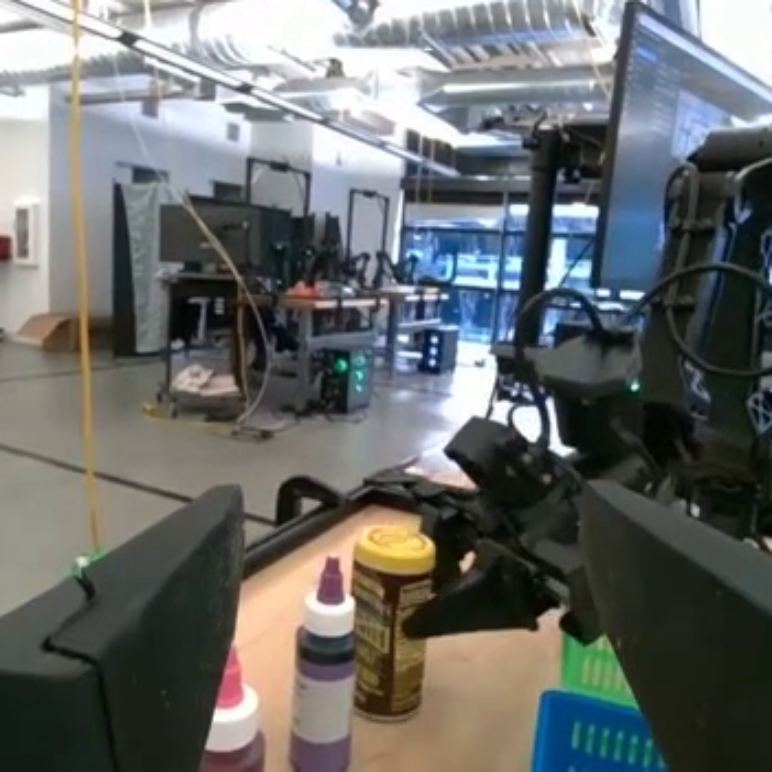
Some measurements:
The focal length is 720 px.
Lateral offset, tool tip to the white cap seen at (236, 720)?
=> 5.3 cm to the left.
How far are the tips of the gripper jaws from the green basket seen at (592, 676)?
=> 33.9 cm.
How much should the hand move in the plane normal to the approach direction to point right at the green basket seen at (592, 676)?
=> 12.7 cm to the right and 22.9 cm down.
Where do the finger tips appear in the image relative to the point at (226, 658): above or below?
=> Above.
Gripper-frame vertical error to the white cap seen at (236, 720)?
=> 16.8 cm down.
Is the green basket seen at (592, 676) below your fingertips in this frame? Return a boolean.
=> True.
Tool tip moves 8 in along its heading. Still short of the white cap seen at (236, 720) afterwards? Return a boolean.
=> False
